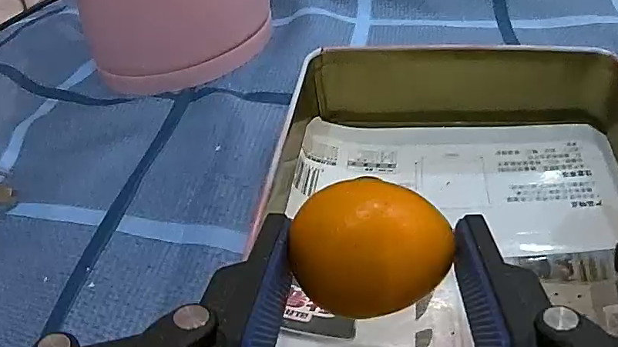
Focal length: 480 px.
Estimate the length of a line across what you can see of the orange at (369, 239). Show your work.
Real span ~ 3.2 cm
Opposite edges: (357, 179), (384, 314)
Span in pixels = sqrt((384 - 357)**2 + (314 - 179)**2) = 138 px
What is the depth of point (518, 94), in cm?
22.6
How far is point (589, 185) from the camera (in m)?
0.199
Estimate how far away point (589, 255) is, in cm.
16.9
